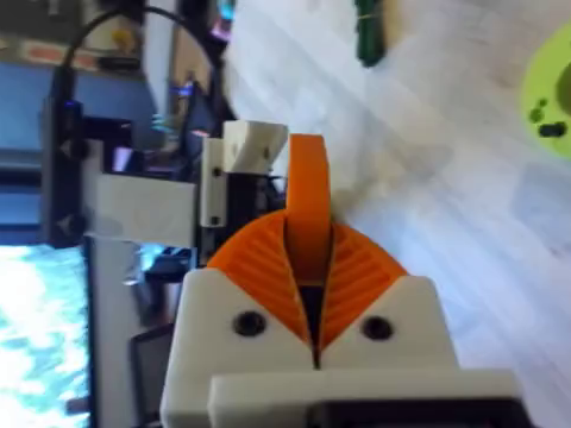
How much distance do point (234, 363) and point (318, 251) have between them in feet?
0.230

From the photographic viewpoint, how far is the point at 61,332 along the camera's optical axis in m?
2.769

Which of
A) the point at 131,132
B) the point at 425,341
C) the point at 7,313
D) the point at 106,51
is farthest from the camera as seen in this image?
the point at 106,51

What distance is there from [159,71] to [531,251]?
2.508 meters

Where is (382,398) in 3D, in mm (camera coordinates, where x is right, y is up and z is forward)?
(23, -44, 103)

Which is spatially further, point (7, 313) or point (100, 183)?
point (7, 313)

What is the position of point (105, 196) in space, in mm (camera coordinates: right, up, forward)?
(-153, 15, 378)

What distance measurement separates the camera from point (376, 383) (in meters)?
0.105

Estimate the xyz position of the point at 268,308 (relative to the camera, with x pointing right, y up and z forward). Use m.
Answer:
(-0.006, -0.033, 0.153)

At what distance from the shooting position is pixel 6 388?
2.499 m

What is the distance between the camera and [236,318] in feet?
0.467

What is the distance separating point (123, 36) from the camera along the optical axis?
12.341 feet

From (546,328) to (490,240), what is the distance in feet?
0.241

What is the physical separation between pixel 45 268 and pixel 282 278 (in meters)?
3.308

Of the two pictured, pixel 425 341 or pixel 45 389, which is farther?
pixel 45 389

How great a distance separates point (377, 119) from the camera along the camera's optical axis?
0.463 m

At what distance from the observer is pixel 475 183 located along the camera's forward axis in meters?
0.345

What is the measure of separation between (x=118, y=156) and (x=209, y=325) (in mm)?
2051

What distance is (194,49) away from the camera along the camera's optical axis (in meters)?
1.684

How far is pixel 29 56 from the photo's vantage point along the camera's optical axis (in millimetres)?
3056

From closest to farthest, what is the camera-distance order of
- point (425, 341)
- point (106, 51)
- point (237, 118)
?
point (425, 341) < point (237, 118) < point (106, 51)

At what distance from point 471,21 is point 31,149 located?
360.3 centimetres

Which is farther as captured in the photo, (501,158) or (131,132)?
(131,132)
